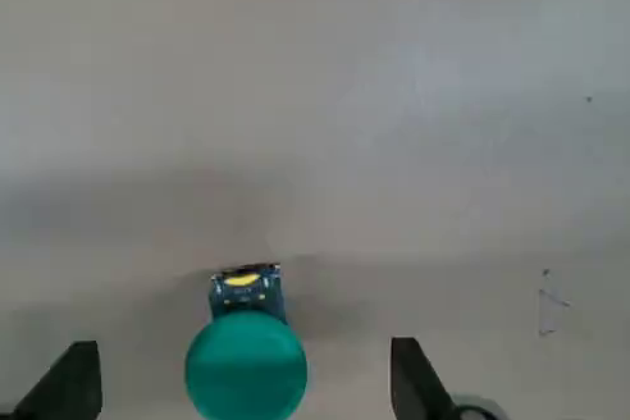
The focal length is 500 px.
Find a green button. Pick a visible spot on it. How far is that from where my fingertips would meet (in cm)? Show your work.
Where the fingertips would meet: at (249, 342), depth ≈ 15.6 cm
Green button: at (246, 366), depth ≈ 15.7 cm
Ahead = object depth − fingertip depth = 15.7 − 15.6 = 0.1 cm
Right of the fingertips ≈ -0.1 cm
Down from the fingertips ≈ 0.8 cm
Distance = √(ahead² + right² + down²) = √(0.1² + (-0.1)² + 0.8²) = 0.8 cm
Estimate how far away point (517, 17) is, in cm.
22.1
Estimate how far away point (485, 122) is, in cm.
22.4
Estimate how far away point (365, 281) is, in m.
0.227
